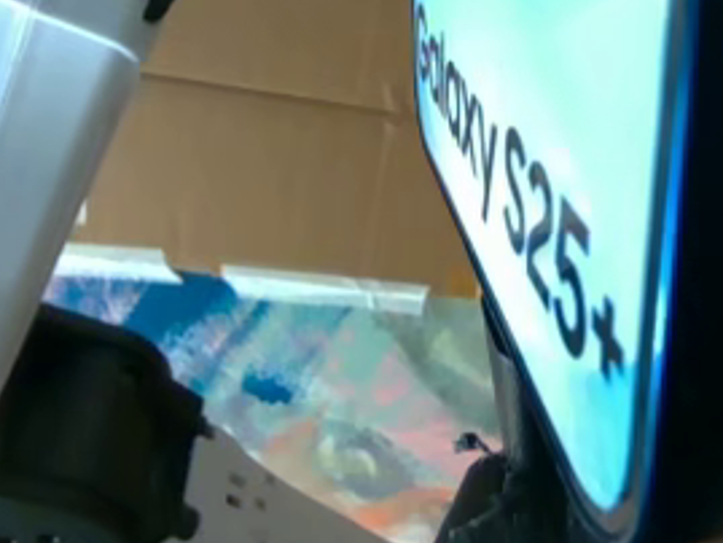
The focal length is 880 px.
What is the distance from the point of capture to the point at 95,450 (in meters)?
0.338

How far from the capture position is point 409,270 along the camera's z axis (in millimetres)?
1028

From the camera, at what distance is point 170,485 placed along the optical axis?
36.6 cm

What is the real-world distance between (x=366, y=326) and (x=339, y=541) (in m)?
0.655

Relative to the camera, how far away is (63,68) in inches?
9.20

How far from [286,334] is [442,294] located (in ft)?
0.626

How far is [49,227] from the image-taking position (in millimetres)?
268

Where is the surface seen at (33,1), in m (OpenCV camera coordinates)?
(-0.078, -0.066, 0.222)

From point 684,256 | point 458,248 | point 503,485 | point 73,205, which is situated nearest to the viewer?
point 684,256

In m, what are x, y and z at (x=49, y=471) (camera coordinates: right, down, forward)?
(-0.103, 0.067, 0.324)

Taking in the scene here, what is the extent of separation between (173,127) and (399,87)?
23.8 cm

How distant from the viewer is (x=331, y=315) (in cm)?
106.6

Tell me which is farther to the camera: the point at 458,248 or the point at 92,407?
the point at 458,248

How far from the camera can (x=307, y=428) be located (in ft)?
3.728

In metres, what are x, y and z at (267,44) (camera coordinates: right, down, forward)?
(-0.093, -0.232, 0.904)

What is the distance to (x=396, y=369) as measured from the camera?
1.099 metres

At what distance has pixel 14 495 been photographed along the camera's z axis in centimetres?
31.2

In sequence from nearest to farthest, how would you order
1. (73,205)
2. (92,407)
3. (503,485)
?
1. (503,485)
2. (73,205)
3. (92,407)

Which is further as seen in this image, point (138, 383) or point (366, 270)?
point (366, 270)

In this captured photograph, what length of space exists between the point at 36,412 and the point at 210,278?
2.306 ft

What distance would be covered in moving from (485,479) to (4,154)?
198 millimetres

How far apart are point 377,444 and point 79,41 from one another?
0.964m

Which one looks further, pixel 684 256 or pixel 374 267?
pixel 374 267
